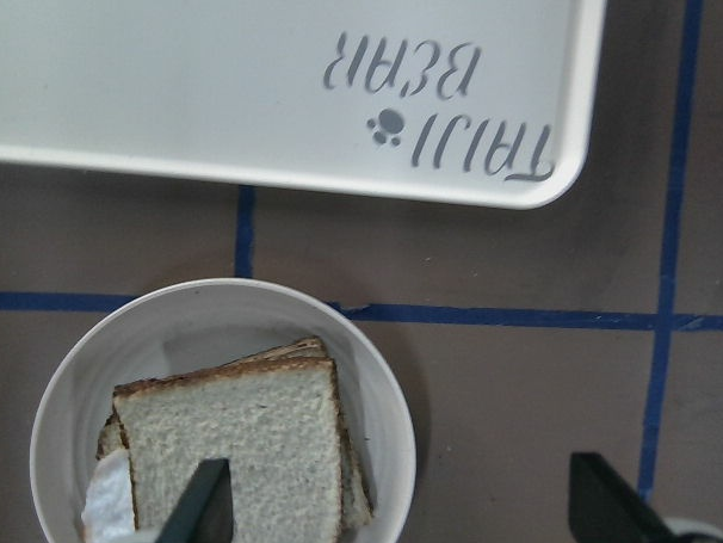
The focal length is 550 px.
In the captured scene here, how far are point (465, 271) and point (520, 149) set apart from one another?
2.93 inches

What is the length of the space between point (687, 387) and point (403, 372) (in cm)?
17.0

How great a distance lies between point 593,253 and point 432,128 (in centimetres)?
11.7

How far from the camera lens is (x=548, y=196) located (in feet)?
0.998

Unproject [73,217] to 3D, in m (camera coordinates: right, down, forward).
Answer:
(-0.156, -0.029, 0.299)

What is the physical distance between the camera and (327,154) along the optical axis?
0.303 meters

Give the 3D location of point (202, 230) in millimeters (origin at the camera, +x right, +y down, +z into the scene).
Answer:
(-88, -22, 304)

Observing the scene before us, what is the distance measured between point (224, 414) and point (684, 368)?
0.868 ft

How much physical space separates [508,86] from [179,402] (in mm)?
241

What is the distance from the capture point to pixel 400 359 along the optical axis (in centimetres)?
31.9

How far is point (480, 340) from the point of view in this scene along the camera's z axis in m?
0.320

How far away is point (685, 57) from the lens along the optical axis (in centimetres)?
31.3

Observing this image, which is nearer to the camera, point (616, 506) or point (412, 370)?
point (616, 506)

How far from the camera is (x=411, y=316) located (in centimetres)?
31.6

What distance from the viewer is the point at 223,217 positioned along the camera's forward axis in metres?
0.304

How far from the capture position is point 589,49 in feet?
0.986

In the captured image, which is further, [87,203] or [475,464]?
[475,464]

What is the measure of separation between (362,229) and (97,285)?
149mm

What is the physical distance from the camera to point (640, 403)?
330 millimetres

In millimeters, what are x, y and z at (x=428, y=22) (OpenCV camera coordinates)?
(37, -135, 301)
